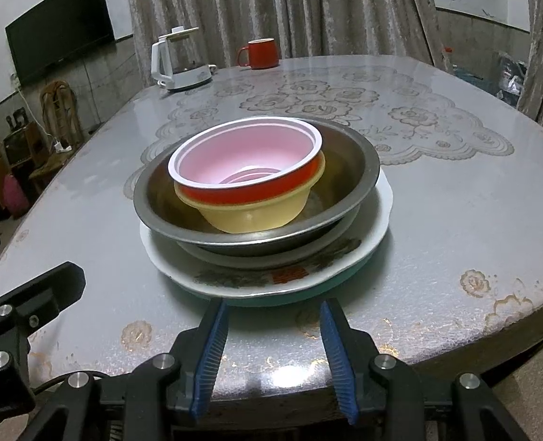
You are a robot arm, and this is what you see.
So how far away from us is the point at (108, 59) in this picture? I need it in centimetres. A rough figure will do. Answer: 167 centimetres.
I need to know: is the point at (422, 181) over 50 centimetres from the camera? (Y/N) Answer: N.
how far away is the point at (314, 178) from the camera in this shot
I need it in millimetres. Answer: 186 millimetres.
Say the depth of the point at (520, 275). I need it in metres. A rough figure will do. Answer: 0.17 metres.
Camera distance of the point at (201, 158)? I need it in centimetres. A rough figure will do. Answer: 24 centimetres.
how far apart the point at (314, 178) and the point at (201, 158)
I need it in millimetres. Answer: 102 millimetres.
